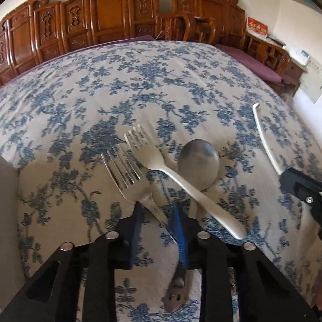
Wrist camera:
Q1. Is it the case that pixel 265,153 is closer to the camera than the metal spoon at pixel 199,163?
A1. No.

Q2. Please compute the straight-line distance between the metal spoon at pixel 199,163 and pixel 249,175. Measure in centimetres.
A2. 6.8 cm.

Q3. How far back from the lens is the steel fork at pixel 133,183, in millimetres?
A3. 140 mm.

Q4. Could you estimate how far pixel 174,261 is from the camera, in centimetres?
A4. 10.5 cm.

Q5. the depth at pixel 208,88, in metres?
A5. 0.245 m.

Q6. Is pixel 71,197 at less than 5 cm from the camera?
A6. No.

